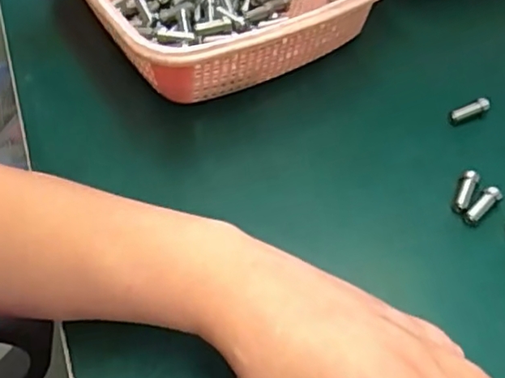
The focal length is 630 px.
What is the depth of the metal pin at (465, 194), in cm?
37.2
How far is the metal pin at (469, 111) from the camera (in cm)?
41.4
